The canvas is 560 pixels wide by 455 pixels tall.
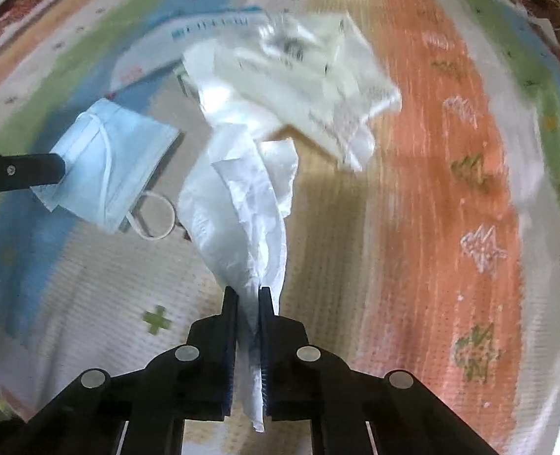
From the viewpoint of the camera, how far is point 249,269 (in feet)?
0.371

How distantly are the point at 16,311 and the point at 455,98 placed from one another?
0.400 meters

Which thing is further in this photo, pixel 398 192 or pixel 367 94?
pixel 398 192

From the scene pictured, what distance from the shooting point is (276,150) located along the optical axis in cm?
15.0

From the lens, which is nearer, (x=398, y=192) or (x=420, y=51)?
(x=398, y=192)

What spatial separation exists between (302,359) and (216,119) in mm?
154

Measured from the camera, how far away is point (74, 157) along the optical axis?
151 millimetres

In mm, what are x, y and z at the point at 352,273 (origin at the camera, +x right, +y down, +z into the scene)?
(40, 25, 161)

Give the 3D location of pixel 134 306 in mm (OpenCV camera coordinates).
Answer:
(-77, 43, 146)

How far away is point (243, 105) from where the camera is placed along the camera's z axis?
0.588 feet

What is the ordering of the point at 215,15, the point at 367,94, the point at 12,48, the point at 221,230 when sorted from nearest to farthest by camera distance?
the point at 221,230 → the point at 367,94 → the point at 215,15 → the point at 12,48

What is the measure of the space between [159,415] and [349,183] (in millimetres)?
168

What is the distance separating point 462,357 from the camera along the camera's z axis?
5.57 inches

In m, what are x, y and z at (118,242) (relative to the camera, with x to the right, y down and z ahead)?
(-0.096, 0.009, 0.163)

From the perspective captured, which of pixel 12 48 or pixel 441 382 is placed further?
pixel 12 48

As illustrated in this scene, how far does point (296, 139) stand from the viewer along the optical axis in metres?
0.205

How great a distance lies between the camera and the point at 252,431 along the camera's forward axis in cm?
12.1

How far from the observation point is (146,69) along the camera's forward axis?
0.229m

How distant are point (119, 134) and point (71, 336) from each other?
5.15 inches

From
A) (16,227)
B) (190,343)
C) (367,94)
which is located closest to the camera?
(190,343)

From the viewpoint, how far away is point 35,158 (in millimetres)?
123

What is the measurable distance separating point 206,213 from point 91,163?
0.308ft

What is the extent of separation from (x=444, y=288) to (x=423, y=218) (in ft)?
0.152
